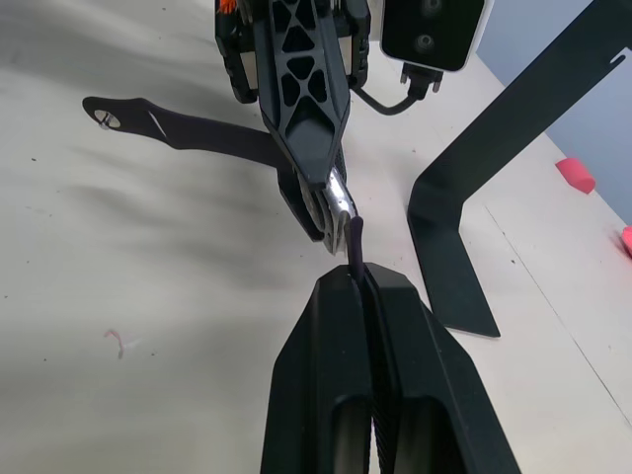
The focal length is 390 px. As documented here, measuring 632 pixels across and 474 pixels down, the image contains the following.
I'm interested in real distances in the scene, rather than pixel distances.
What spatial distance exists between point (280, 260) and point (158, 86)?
0.133 metres

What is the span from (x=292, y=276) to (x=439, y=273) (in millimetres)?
118

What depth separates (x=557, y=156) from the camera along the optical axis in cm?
65.4

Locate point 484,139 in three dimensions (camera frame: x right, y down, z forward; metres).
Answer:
(0.113, -0.066, 0.260)

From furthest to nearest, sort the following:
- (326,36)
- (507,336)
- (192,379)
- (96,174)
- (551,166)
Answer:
(551,166), (507,336), (96,174), (192,379), (326,36)

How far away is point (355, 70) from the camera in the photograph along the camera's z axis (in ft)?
0.552

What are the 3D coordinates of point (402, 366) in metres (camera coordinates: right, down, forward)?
(0.014, 0.021, 0.062)

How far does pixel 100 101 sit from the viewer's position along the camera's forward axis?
0.141 m

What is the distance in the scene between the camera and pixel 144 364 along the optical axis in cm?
13.5

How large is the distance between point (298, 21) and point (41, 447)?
142 millimetres

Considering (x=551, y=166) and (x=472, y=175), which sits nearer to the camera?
(x=472, y=175)

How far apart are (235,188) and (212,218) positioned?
2.8 cm

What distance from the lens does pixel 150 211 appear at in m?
0.175

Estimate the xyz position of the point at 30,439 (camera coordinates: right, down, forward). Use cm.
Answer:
(-8.0, 5.7, 10.9)

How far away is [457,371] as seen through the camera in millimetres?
64

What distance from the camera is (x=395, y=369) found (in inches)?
2.43

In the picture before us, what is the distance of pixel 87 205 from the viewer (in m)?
0.161

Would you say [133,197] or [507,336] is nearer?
[133,197]

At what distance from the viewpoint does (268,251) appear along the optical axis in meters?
0.196

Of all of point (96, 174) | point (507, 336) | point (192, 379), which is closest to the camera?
point (192, 379)

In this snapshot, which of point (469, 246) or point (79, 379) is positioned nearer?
point (79, 379)

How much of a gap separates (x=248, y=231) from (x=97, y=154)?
0.258ft

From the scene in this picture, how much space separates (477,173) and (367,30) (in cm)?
16.5
